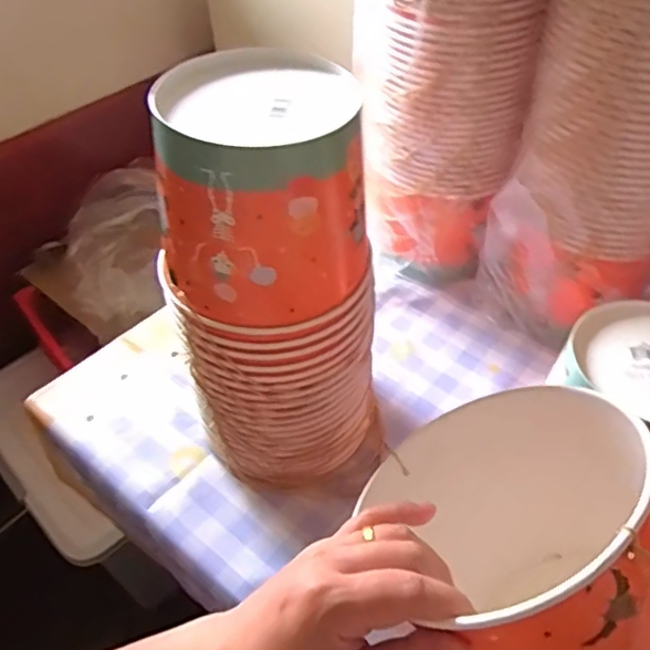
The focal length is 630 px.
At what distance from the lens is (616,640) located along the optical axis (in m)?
0.28

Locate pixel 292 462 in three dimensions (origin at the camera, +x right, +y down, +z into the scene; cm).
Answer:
(-2.9, 12.1, 55.5)

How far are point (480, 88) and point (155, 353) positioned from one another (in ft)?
1.41

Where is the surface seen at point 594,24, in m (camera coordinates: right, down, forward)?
(0.202, -0.225, 0.473)

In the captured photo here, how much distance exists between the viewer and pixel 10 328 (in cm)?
115.0

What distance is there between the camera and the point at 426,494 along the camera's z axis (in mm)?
403

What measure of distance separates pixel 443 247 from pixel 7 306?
0.82 meters

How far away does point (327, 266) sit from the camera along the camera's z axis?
430 mm

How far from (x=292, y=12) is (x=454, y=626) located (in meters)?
1.15

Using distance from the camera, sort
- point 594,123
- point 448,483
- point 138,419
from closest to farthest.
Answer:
point 448,483, point 594,123, point 138,419

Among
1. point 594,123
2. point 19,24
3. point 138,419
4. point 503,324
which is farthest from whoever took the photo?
point 19,24

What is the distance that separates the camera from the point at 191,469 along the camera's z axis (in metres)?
0.59

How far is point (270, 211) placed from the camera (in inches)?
15.01

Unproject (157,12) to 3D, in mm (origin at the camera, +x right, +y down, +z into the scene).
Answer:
(-302, -562, 1136)

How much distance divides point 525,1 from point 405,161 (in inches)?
7.14

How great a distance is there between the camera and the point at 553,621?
0.27 m

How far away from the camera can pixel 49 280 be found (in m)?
1.01

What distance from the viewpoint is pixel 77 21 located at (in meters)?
1.06

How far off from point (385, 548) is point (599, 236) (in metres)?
0.40

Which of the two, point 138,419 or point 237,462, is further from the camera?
point 138,419

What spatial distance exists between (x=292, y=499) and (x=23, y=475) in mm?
644

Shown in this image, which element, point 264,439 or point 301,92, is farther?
point 264,439

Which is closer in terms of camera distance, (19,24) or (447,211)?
(447,211)
